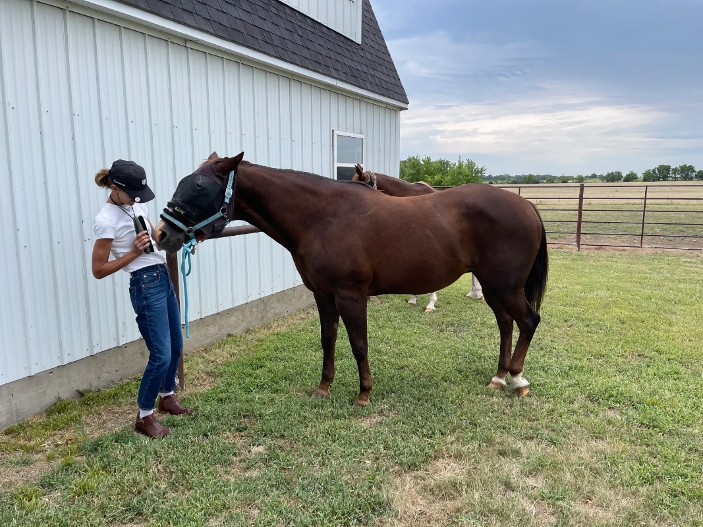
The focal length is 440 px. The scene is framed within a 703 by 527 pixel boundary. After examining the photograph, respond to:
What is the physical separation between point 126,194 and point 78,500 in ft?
5.58

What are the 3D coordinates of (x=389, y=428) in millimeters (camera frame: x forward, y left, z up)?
(3117, -269, -1162)

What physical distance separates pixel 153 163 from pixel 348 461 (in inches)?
125

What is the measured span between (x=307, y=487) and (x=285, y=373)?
1.73 meters

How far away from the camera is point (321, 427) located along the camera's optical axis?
122 inches

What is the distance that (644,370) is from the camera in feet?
13.4

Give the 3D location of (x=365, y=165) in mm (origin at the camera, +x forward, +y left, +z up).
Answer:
(7691, -240, 1711)

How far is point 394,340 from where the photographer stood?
5094 mm

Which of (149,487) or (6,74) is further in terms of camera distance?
(6,74)

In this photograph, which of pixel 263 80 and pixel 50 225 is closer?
pixel 50 225

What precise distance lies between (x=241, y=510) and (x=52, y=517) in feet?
2.99

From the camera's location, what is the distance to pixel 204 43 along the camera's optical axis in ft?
14.7

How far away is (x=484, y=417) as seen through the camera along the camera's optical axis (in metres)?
3.29

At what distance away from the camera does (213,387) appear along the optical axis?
381 centimetres

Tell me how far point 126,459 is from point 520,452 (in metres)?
2.43

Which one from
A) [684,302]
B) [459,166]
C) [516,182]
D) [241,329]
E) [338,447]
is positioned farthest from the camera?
[516,182]

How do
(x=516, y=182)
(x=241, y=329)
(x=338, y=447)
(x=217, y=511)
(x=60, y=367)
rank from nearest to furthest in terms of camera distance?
(x=217, y=511) → (x=338, y=447) → (x=60, y=367) → (x=241, y=329) → (x=516, y=182)

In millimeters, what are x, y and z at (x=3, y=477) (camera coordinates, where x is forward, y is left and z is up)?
(2547, 2001, -1233)

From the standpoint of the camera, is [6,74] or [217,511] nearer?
[217,511]

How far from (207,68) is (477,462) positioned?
447cm

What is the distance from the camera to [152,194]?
2.83m

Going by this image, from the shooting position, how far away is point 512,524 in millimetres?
2178

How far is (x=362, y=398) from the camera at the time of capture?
3504 mm
